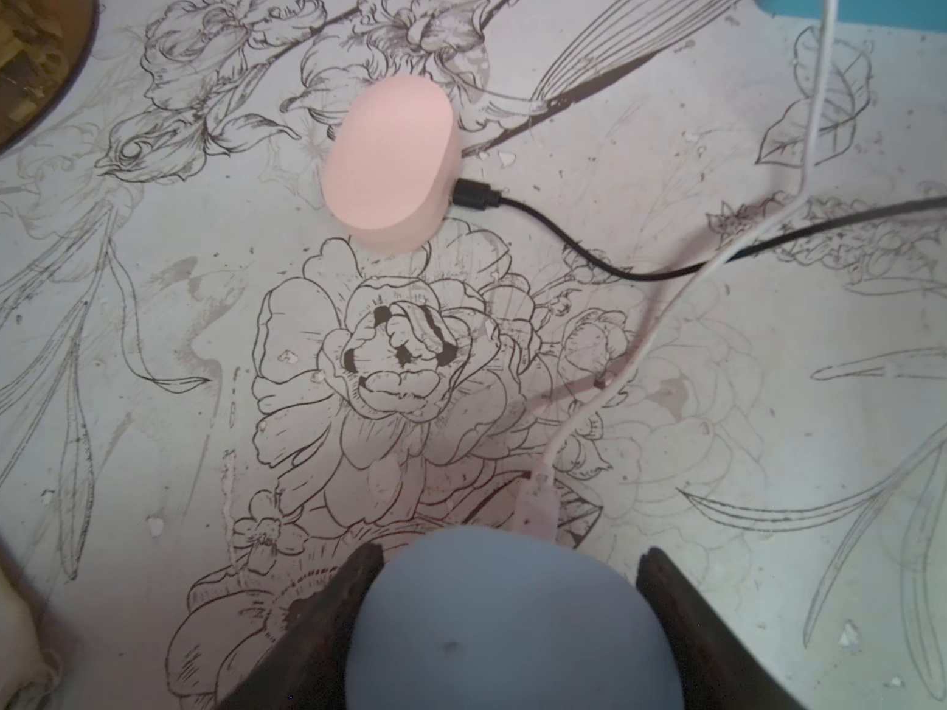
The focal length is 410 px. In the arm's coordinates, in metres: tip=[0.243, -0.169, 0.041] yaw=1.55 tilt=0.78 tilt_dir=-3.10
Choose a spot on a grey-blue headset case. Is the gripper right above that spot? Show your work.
Grey-blue headset case: pixel (511, 631)
Going straight down, the gripper lands at: (513, 569)
Error right in the picture ≈ 0.001 m
Error up in the picture ≈ -0.004 m
Picture right, in the arm's axes = (cos(yaw), sin(yaw)) = (cos(1.55), sin(1.55)) = (0.021, 1.000)
Picture up, in the arm's axes = (-sin(yaw), cos(yaw)) = (-1.000, 0.021)
Move = error right × picture right + error up × picture up = 0.001 × (0.021, 1.000) + (-0.004) × (-1.000, 0.021) = (0.004, 0.001) m
Target = tip + move = (0.243, -0.169) + (0.004, 0.001) = (0.247, -0.168) m
Length of the move = √(0.004² + 0.001²) = 0.004 m
Lined up (within 0.02 m)? 0.004 < 0.02, so yes
